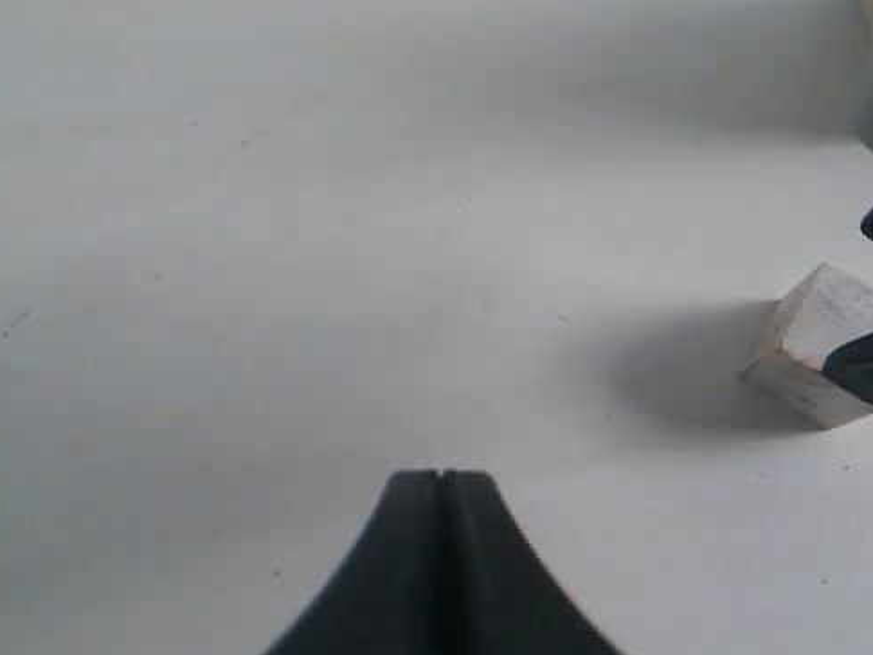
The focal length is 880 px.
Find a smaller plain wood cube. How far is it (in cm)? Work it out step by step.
Location: (828, 310)
Edge pixels: (798, 411), (867, 287)
Size in the image = √((867 - 798)² + (411 - 287)²) = 142 px
Actual size ≈ 5.3 cm
Depth = focal length × actual size / size in the image = 880 × 5.3 / 142 = 32.8 cm
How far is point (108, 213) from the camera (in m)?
0.360
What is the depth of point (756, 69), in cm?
39.1
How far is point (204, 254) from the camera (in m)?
0.355
